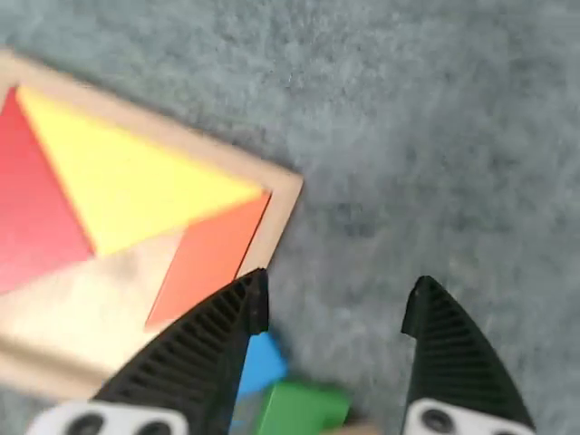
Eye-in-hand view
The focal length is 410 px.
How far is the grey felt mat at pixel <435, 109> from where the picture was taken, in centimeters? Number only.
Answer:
18
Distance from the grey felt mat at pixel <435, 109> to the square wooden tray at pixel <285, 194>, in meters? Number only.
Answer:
0.08
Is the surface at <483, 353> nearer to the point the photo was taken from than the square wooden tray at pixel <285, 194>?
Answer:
Yes
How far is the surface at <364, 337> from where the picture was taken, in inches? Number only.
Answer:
7
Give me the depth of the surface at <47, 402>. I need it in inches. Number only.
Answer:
7
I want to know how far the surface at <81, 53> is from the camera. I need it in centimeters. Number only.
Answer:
16
